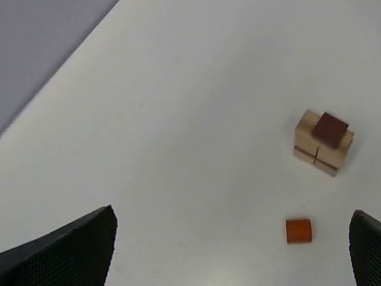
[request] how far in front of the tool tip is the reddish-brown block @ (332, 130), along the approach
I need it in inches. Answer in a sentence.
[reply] Ignoring sideways offset, the reddish-brown block @ (332, 130) is ahead of the fingertips along the gripper's axis by 8.8 in.
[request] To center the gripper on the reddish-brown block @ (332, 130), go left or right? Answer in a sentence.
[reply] To reach the reddish-brown block @ (332, 130), the hand has to go right.
